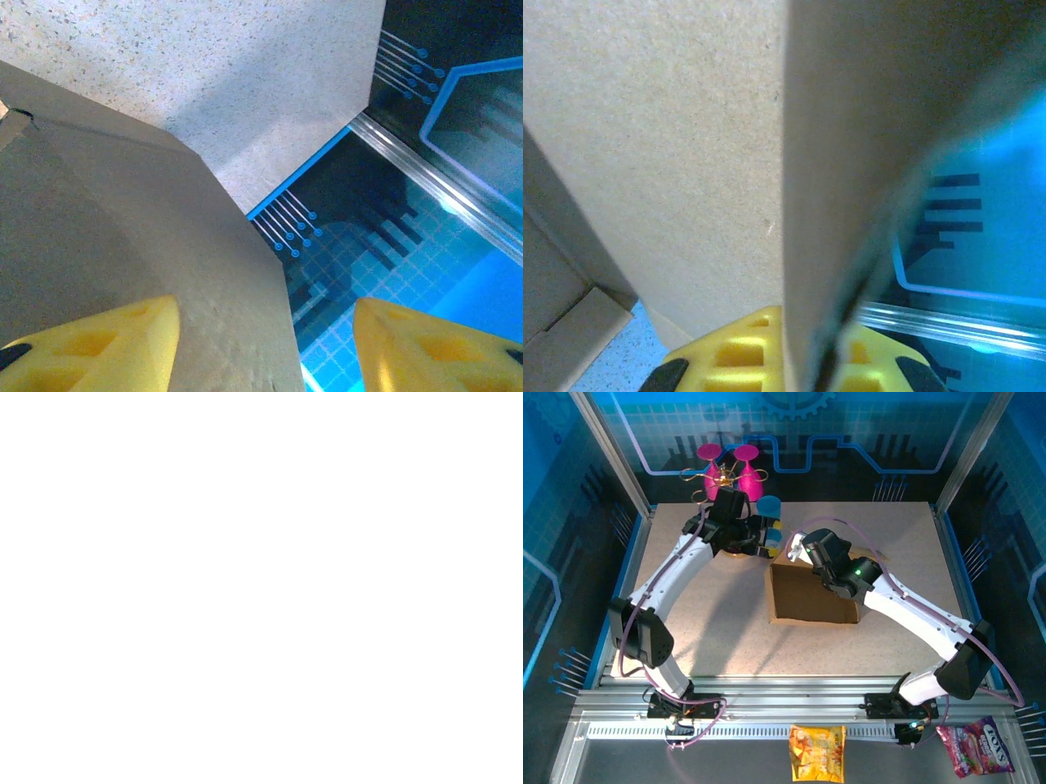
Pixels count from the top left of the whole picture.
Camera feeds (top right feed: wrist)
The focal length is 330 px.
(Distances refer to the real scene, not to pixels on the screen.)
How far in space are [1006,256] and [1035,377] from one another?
20.3 centimetres

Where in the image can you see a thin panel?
[684, 146]

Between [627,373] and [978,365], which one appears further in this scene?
[978,365]

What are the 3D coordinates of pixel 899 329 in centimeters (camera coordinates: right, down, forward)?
(23.6, 27.5, 66.5)

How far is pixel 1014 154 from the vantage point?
0.437m

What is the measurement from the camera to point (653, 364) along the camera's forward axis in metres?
0.358

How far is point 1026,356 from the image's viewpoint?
0.546 meters

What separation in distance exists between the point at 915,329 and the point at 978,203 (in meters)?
0.302

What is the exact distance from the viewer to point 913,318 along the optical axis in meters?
0.660

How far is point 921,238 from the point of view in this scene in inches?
22.66

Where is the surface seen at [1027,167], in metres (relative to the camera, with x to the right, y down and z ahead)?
(0.330, -0.038, 0.438)

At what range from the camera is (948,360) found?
58.6 centimetres

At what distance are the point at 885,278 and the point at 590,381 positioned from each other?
0.533 m

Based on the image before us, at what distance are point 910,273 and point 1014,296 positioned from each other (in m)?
0.169

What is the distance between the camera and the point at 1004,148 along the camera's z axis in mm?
439

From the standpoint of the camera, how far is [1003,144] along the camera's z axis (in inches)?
17.20

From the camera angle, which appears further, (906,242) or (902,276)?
(902,276)

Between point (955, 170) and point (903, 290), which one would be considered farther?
point (903, 290)
